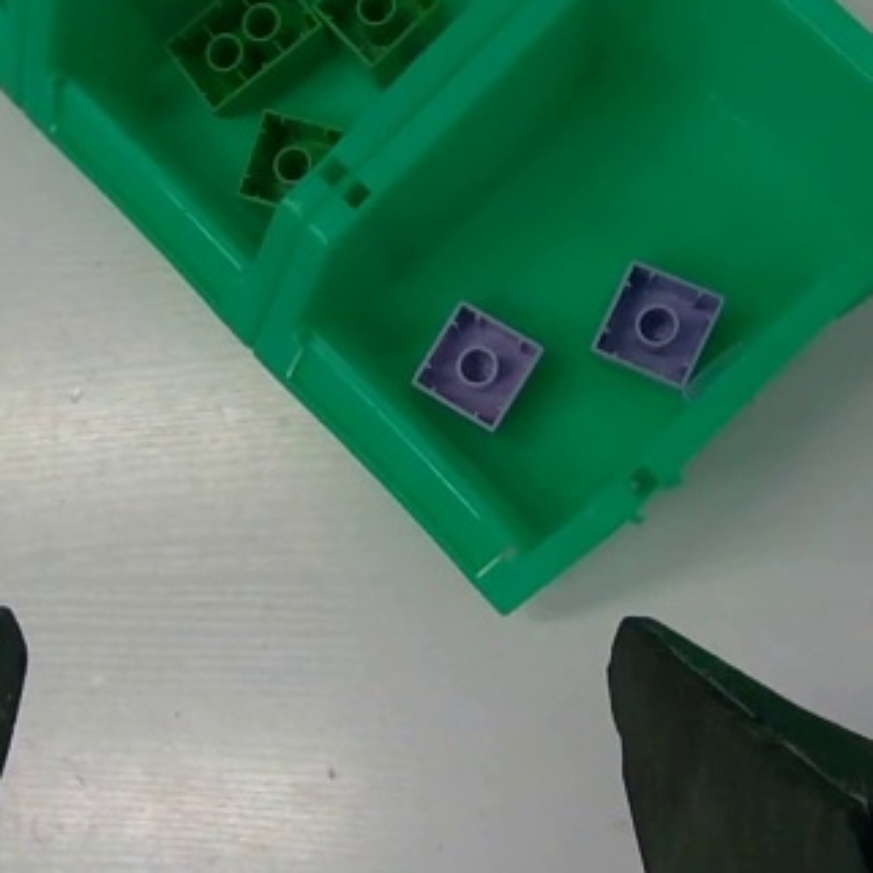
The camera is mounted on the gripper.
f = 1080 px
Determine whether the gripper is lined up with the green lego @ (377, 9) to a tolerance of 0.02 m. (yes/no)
No.
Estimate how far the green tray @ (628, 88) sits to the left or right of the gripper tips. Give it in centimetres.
9 cm to the right.
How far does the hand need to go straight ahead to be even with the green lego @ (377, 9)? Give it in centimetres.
28 cm.
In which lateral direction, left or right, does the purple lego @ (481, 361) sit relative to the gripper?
Right.
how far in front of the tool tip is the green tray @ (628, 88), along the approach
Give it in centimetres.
25 cm.
